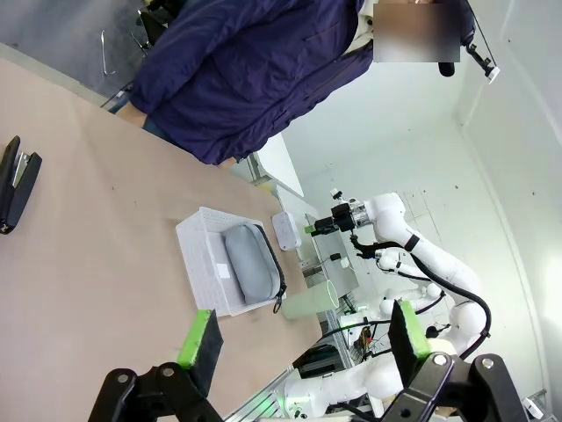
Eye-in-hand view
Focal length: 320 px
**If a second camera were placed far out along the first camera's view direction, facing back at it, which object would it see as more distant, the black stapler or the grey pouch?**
the black stapler

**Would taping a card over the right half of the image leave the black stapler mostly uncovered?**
yes

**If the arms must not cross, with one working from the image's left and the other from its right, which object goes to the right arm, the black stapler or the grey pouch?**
the grey pouch

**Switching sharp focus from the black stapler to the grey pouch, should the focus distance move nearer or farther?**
farther

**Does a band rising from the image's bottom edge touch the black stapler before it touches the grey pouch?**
no

